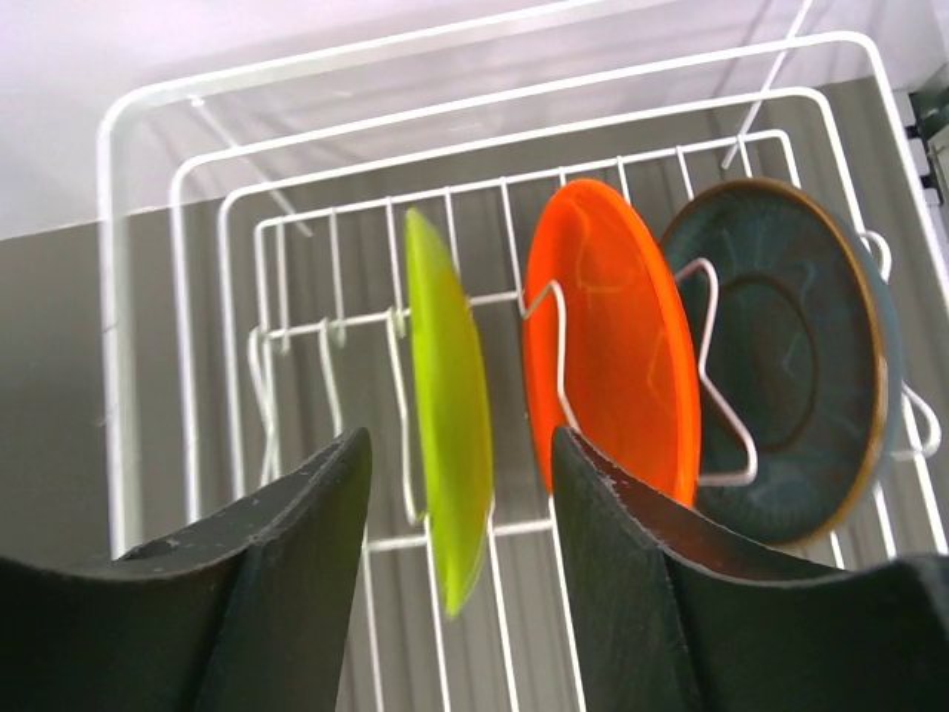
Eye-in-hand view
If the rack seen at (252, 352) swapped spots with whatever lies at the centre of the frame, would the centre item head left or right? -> Left.
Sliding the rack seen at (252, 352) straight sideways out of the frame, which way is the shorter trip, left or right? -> Left.
